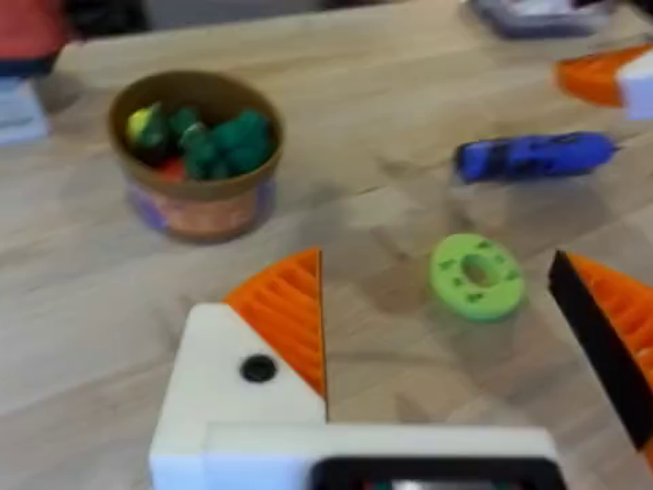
Operator: So how far away from us is pixel (93, 410) in this picture?
Robot: About 35.3cm.
Operator: Quick one: depth of pixel (124, 191)?
Robot: About 46.3cm.
Operator: How do pixel (155, 70) and pixel (68, 159) compare, which is closer to the camera?
Robot: Pixel (68, 159).
Operator: Depth to pixel (323, 102), please.
Robot: About 59.3cm.
Operator: What's the distance to pixel (539, 349) from the camera position?
Robot: About 45.2cm.
